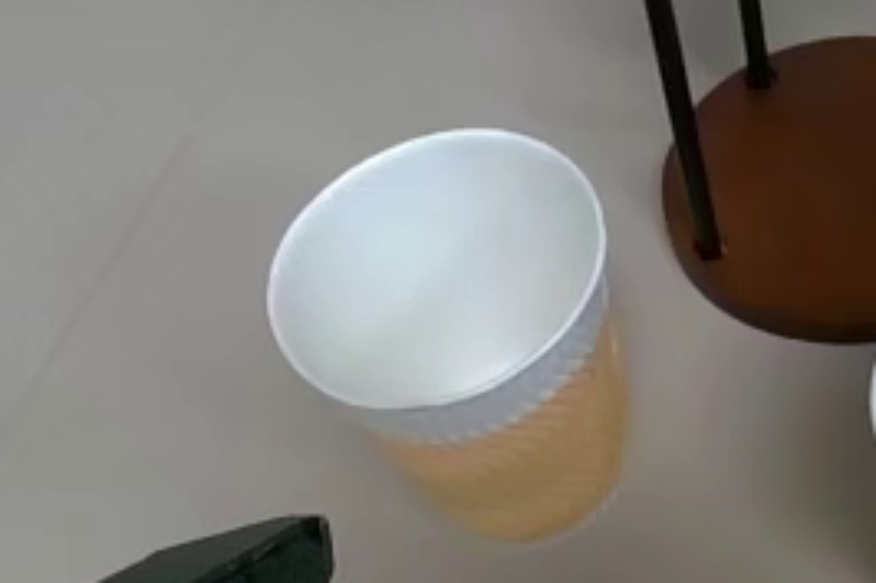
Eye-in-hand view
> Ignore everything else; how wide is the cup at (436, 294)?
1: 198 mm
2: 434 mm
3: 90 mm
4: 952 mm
3: 90 mm
